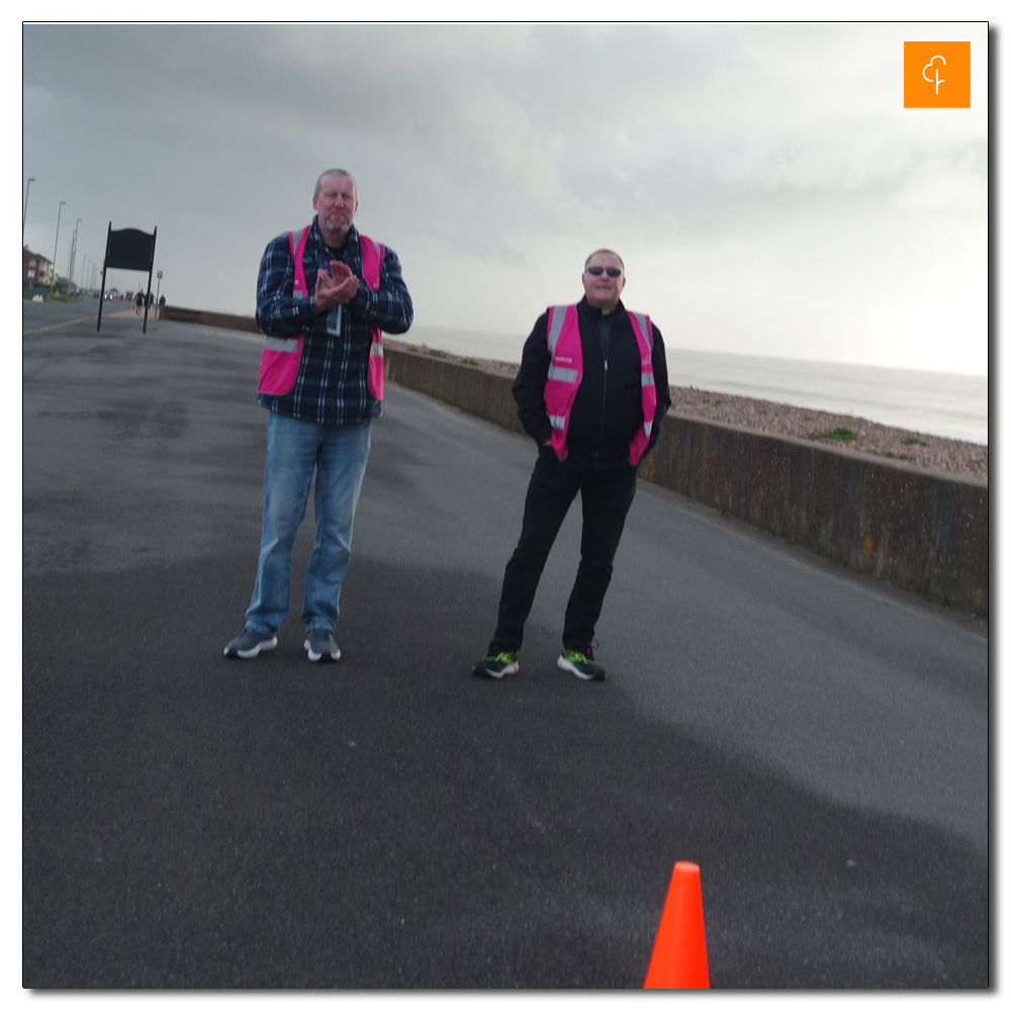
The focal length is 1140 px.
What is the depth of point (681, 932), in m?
2.62
